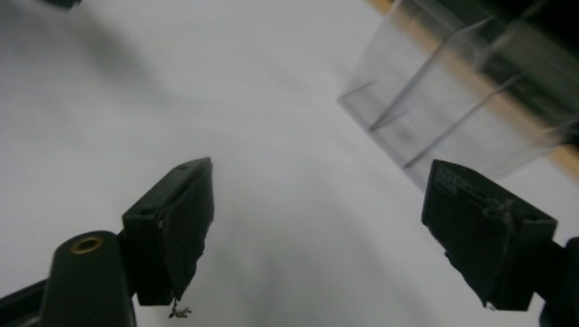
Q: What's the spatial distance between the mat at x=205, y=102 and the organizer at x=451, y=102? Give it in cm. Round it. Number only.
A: 17
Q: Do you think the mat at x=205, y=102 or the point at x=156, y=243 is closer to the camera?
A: point at x=156, y=243
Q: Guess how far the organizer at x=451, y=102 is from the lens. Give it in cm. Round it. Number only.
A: 19
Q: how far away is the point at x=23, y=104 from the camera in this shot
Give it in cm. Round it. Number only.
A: 17
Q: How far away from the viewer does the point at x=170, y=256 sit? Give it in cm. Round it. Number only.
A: 7
